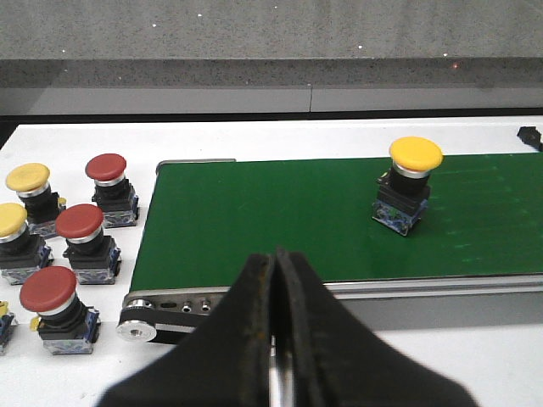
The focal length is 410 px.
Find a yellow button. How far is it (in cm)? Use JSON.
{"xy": [416, 153], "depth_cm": 30.8}
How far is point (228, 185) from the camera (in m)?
0.393
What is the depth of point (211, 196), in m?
0.381
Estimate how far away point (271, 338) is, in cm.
8.6
